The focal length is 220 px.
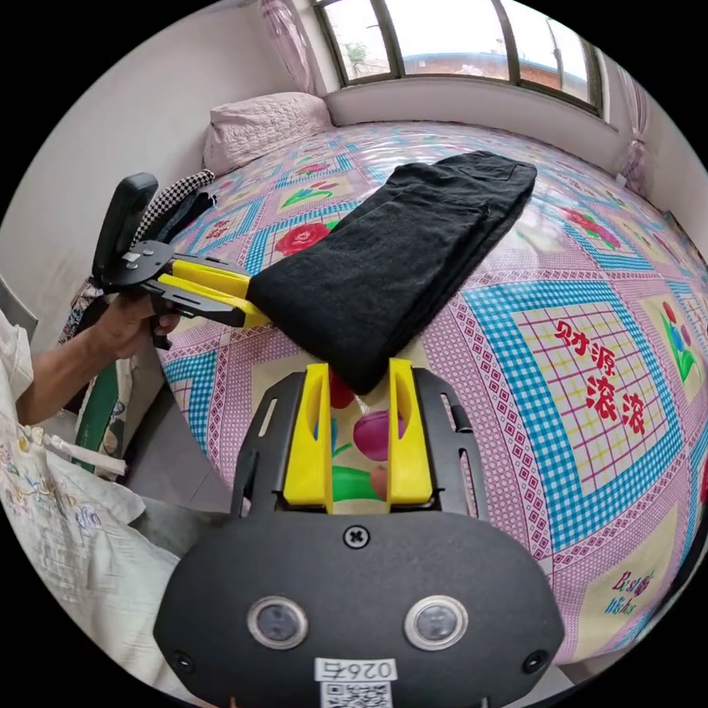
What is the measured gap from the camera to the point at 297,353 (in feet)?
0.749

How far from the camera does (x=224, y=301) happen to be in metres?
0.208

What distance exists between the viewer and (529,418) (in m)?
0.147

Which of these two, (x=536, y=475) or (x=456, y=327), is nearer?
(x=536, y=475)

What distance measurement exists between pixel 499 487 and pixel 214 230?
0.791 m

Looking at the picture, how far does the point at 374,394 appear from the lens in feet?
0.630

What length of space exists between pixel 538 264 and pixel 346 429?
313mm

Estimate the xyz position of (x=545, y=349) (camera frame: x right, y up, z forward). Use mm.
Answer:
(188, 8, 169)

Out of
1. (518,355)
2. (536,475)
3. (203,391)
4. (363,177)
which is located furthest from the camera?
(363,177)

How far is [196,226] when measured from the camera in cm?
62.5

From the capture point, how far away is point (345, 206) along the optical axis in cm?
36.9

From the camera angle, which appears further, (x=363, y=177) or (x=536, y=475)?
(x=363, y=177)

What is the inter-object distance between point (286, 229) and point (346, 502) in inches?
17.23

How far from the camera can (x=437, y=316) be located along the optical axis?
21.1cm

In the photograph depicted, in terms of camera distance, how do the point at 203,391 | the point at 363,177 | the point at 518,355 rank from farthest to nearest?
the point at 363,177 → the point at 203,391 → the point at 518,355

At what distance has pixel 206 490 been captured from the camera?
3.312ft

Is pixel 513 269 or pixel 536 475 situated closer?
pixel 536 475

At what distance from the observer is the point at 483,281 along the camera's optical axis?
0.222 m

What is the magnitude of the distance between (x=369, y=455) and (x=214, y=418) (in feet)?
0.584

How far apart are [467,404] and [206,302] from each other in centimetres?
26.3

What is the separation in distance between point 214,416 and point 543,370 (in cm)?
34.5

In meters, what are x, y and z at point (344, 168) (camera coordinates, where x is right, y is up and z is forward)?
(-0.028, 0.537, 0.517)

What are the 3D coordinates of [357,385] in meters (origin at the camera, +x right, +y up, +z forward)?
(0.003, -0.026, 0.188)
